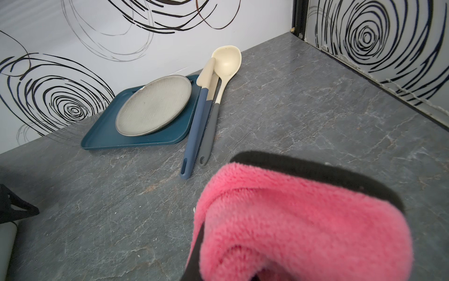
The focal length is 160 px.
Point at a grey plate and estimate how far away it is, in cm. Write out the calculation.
Position in the image: (158, 102)
Opposite edges: (117, 130), (190, 82)
Apparent size = sqrt((190 - 117)**2 + (130 - 82)**2) = 87 px
Real size ~ 20.1 cm
Depth = focal length * real size / apparent size = 160 * 20.1 / 87 = 37.0 cm
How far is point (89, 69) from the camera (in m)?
0.462
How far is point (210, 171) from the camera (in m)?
0.257
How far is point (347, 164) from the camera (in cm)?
20.4
